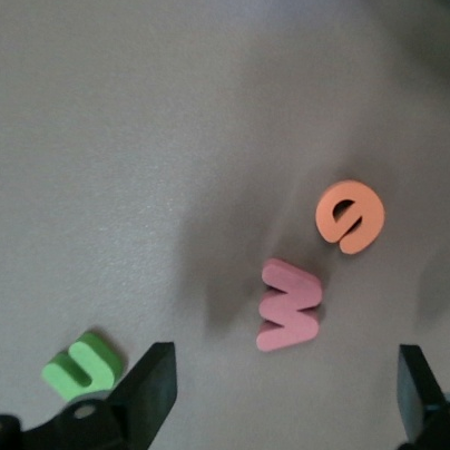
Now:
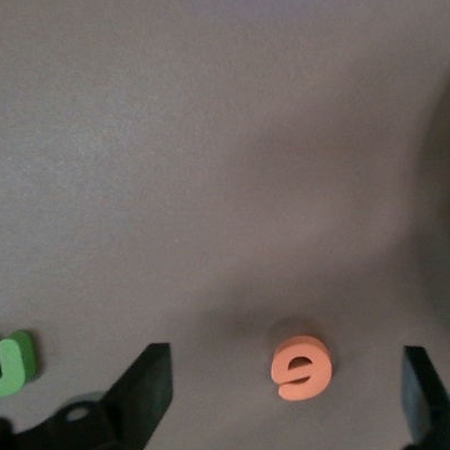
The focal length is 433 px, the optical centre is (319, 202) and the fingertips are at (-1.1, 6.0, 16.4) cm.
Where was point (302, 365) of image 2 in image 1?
[347, 208]
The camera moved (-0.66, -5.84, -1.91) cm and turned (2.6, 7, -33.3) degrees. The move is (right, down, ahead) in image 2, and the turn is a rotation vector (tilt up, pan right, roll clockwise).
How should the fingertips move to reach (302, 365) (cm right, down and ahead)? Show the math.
In image 1: (347, 208)
Lens distortion: small
Without the rotation = (347, 208) rotated by (-2.6, -7, 33.3) degrees = (283, 226)
Disparity in y = 226 - 365 = -139 px
Pixels from centre = 226 - 202 = 24 px
Depth = (focal length * move down - pixels from centre * move ahead) / disparity = (433 * (-5.84) - 24 * (-1.91)) / (-139) = (-2528.72 - (-45.84)) / (-139) = -2482.88 / (-139) = 17.9 cm
Right of the camera = (x - centre x) * depth / focal length = (302 - 319) * 17.9 / 433 = -0.7 cm
Down from the camera = (y - centre y) * depth / focal length = (365 - 202) * 17.9 / 433 = 6.7 cm
Offset = (right, down, depth) - fingertips = (-0.7, 6.7, 17.9) - (-1.1, 6.0, 16.4) = (0.4, 0.7, 1.5) cm
Between the fingers? maybe
